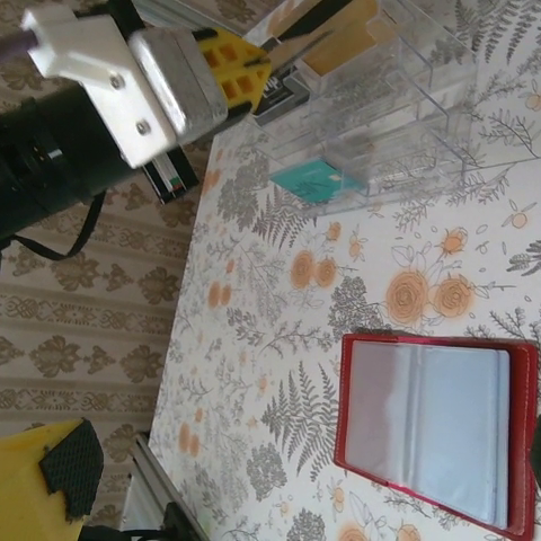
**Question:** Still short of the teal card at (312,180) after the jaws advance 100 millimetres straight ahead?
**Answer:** Yes

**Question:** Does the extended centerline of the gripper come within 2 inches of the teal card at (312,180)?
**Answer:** Yes

